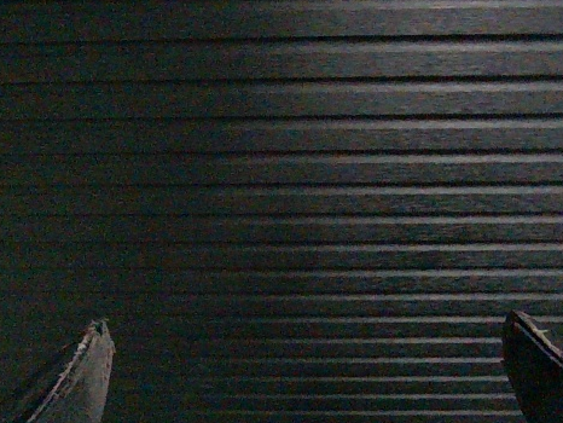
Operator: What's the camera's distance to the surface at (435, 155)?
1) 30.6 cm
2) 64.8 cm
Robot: 1
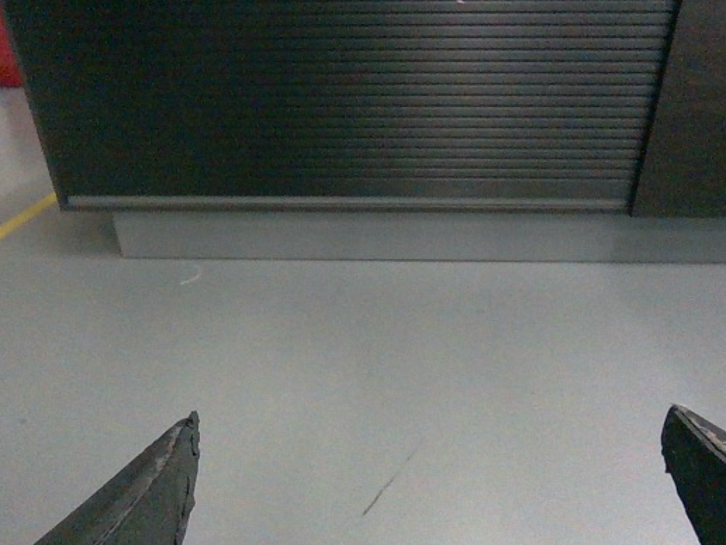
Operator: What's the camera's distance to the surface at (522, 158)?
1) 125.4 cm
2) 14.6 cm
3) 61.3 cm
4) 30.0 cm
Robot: 1
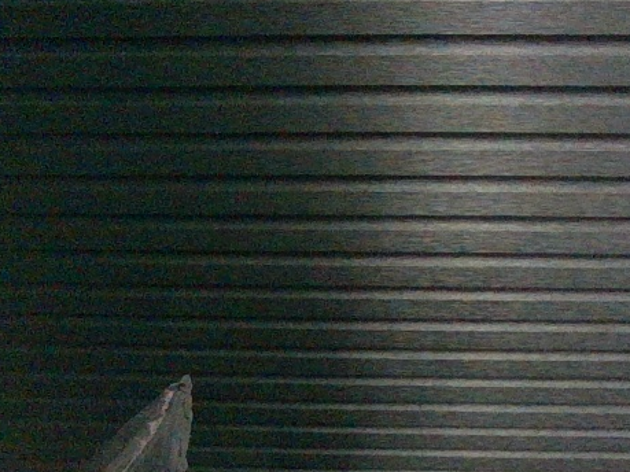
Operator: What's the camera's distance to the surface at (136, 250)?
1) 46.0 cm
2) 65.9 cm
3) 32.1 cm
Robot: 3
